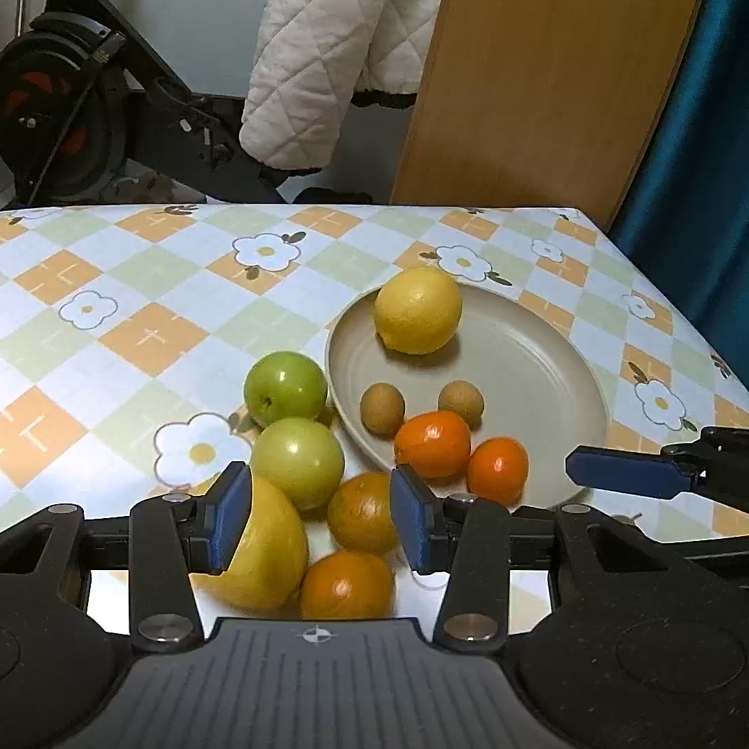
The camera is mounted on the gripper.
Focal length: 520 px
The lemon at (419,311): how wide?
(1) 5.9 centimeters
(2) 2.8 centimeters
1
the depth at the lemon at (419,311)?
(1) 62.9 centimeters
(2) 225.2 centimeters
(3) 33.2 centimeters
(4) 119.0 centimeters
3
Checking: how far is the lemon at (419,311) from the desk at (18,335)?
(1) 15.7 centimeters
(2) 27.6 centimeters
2
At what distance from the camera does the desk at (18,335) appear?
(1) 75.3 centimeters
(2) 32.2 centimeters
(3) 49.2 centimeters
2
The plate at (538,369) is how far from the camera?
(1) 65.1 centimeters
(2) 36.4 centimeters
2
